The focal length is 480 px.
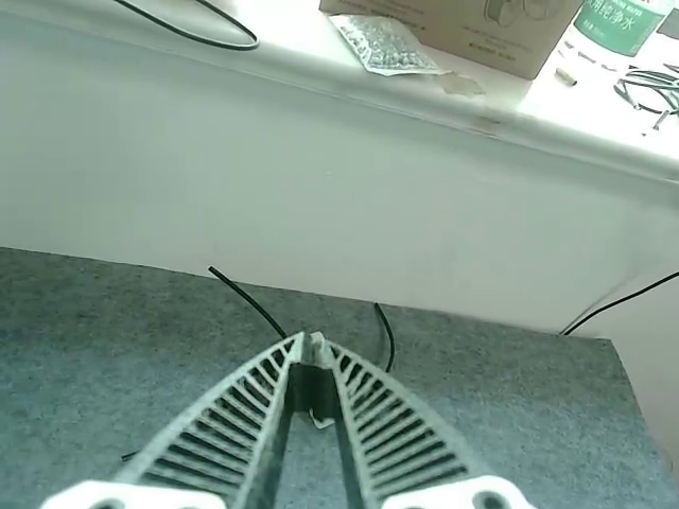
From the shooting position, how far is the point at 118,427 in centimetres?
37.3

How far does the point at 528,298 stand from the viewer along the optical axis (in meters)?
0.550

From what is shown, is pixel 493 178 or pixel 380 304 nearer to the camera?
pixel 493 178

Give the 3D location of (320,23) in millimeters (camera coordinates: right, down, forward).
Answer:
(-22, -163, 336)

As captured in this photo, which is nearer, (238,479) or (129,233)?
(238,479)

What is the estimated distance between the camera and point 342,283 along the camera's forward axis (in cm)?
51.4

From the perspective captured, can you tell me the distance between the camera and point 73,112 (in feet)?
1.165

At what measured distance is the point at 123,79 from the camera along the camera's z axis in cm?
33.7

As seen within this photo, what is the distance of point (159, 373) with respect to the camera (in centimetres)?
41.2

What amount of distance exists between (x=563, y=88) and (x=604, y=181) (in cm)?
9.1

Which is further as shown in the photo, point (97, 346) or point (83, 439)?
point (97, 346)

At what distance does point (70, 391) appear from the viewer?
38.2 centimetres

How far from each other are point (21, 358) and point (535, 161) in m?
0.454

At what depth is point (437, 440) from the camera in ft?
0.306

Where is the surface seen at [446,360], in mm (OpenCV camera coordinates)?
(101, 112, 512)

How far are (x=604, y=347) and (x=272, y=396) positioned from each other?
59.5 centimetres

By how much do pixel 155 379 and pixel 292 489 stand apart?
147 millimetres

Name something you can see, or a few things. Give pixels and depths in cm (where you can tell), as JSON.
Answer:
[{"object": "small white plug", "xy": [317, 348]}, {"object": "cardboard box", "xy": [456, 28], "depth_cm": 36.2}]
